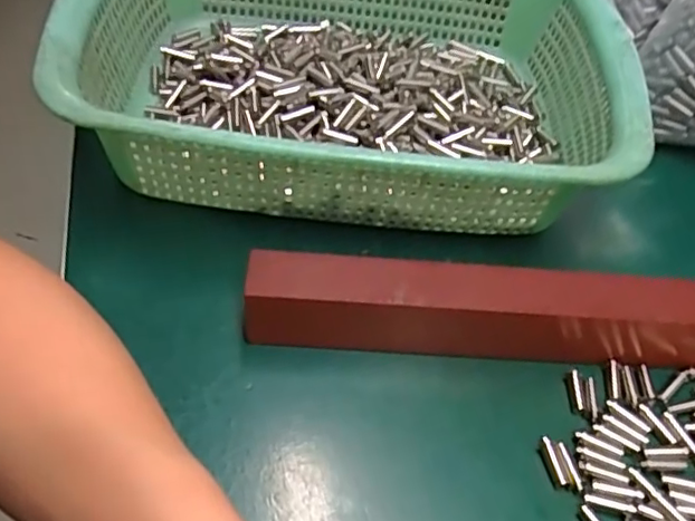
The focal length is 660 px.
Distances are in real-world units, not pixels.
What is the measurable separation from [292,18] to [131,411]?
325mm

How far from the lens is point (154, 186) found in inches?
13.15

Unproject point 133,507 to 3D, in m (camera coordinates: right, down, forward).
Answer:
(-0.061, 0.071, 0.189)

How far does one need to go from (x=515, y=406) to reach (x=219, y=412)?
0.131 meters

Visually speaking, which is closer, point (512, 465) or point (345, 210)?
point (512, 465)

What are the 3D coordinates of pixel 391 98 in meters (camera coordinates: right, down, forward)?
(0.025, -0.090, 0.368)

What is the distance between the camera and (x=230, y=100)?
380 mm

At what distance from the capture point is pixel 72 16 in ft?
1.048

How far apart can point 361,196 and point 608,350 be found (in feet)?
0.458

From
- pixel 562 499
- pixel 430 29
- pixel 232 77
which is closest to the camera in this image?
pixel 562 499

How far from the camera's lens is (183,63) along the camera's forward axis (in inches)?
16.14

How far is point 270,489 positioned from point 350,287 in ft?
0.288

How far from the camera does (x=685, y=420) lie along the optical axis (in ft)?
0.964

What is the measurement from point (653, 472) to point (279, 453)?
0.158 metres

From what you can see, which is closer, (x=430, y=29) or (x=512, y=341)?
(x=512, y=341)

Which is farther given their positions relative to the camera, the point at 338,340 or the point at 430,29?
the point at 430,29

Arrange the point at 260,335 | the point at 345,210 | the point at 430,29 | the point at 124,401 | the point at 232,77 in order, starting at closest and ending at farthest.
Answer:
the point at 124,401
the point at 260,335
the point at 345,210
the point at 232,77
the point at 430,29

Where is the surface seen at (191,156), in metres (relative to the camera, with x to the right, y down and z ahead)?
(-0.072, -0.048, 0.308)

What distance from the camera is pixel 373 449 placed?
10.80 inches

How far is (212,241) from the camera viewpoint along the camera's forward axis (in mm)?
337

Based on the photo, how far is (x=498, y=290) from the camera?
0.938ft

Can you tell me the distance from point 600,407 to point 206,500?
0.185 meters

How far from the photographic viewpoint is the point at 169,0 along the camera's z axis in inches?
16.86
